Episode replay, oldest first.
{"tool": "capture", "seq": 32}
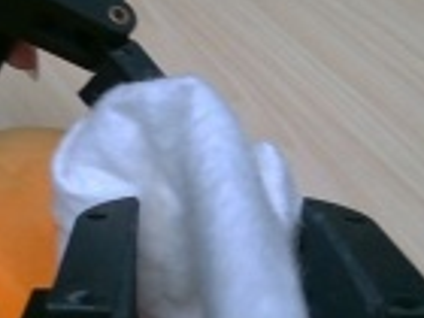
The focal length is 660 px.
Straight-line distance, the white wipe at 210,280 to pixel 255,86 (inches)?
Approximately 10.7 inches.
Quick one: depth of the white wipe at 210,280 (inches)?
Approximately 3.2 inches.
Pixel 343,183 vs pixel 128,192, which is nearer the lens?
Pixel 128,192.
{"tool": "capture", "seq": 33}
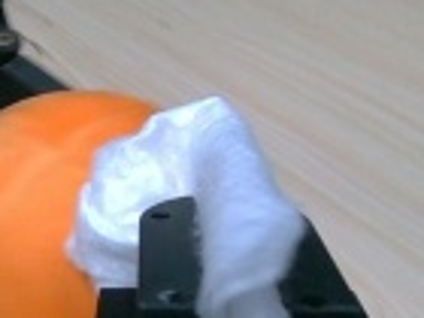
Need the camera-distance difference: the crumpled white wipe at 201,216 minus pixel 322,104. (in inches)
Approximately -11.6 inches.
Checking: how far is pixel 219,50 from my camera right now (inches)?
Approximately 17.0 inches.
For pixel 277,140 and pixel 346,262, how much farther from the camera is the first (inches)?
Approximately 2.5 inches.
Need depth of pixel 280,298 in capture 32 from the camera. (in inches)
Approximately 3.1 inches.
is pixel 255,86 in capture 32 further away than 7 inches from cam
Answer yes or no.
Yes.
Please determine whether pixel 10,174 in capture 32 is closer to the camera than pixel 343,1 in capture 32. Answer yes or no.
Yes.
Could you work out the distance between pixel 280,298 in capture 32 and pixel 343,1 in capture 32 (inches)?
Approximately 14.1 inches.
